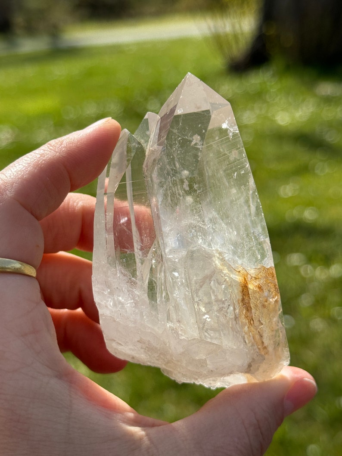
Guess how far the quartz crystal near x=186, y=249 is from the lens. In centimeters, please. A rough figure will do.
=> 23 cm.
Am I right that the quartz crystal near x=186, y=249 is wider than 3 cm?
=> Yes.
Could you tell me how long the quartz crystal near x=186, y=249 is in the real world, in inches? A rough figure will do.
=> 4 in.
